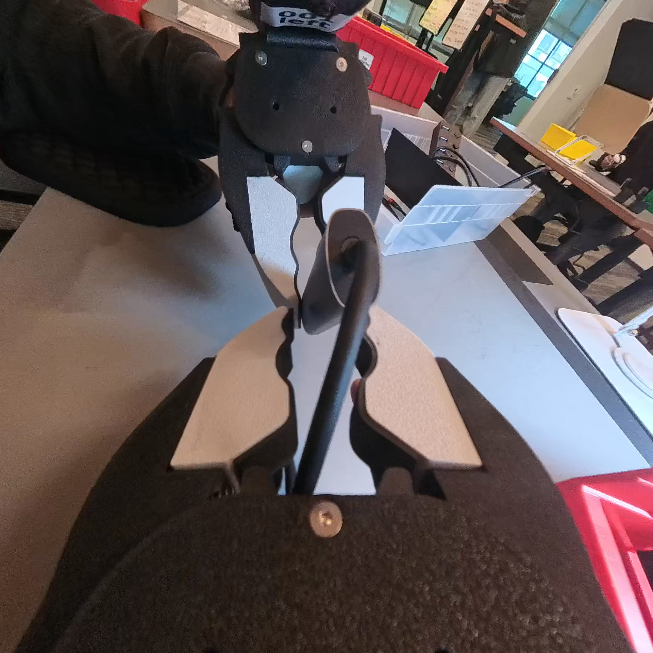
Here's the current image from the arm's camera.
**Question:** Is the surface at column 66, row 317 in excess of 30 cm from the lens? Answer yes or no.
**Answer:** No.

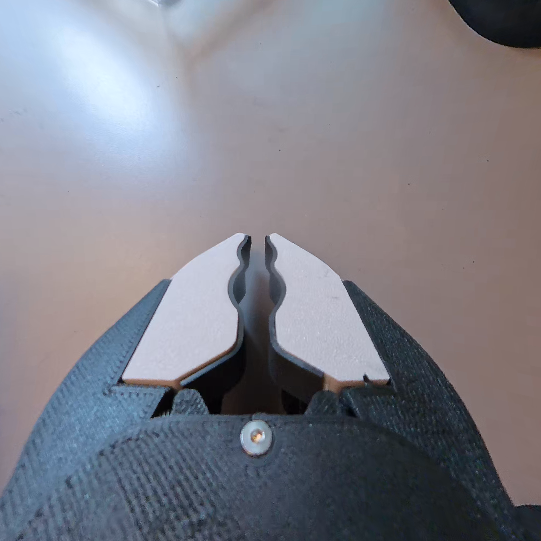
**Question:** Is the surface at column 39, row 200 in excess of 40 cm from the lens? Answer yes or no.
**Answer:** No.

